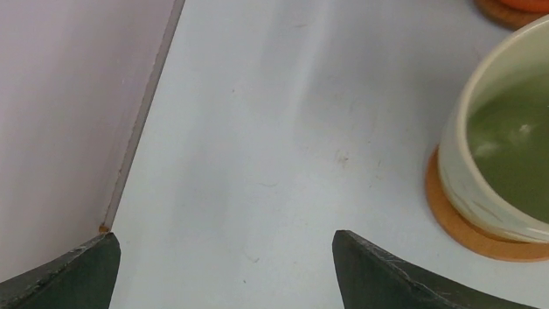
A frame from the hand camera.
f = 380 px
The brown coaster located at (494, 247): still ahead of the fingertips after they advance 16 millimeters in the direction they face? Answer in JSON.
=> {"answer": true}
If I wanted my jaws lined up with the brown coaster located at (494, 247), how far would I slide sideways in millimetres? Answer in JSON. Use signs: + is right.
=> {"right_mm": 152}
